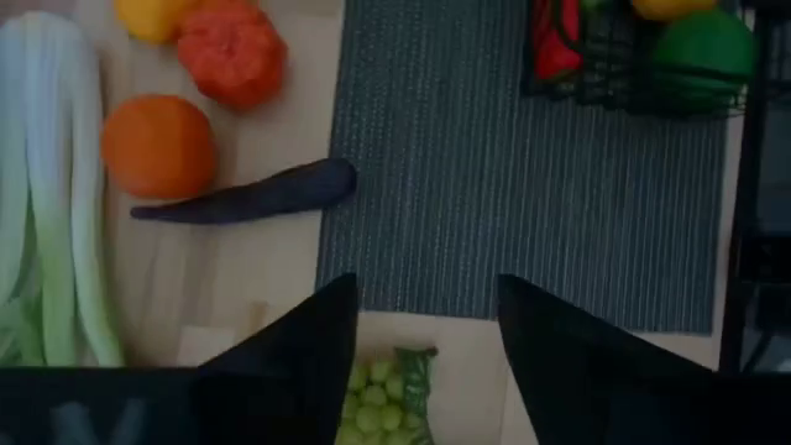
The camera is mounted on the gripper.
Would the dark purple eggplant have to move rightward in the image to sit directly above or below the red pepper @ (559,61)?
yes

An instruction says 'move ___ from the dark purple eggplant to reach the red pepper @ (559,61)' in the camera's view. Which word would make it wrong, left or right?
left

